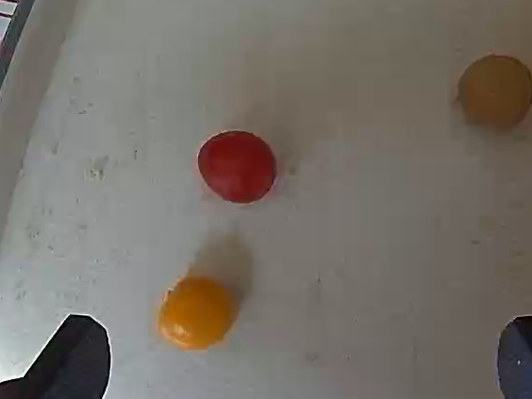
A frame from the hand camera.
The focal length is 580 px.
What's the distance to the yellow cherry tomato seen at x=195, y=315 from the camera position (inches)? 6.2 in
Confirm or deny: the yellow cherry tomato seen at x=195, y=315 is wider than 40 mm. no
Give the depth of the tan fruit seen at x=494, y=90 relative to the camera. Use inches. 6.8 in
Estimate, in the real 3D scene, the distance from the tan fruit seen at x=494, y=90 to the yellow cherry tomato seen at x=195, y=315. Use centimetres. 11.1 cm
